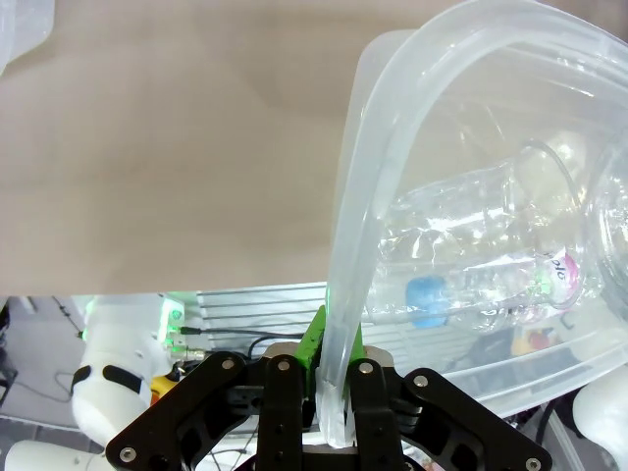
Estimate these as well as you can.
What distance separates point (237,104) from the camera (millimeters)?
272 millimeters
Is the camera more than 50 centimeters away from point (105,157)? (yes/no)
no
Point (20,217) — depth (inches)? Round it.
11 inches
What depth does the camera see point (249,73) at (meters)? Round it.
0.26 meters
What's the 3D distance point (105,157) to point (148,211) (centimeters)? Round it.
7 centimeters
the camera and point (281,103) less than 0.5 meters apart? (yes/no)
yes
